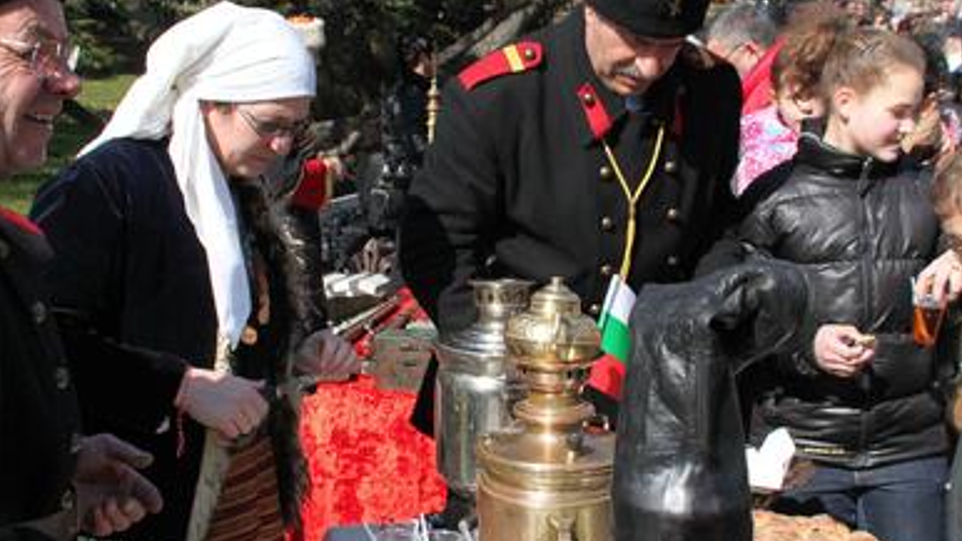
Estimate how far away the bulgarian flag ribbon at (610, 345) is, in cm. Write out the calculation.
Endpoints: (622, 277), (603, 395)
Physical span: about 20.2 cm
Span in the image = sqrt((622 - 603)^2 + (395 - 277)^2) = 120 px
Focal length: about 1340 px
Distance from the camera = focal length * physical span / span in the image = 1340 * 20.2 / 120 = 225.6 cm
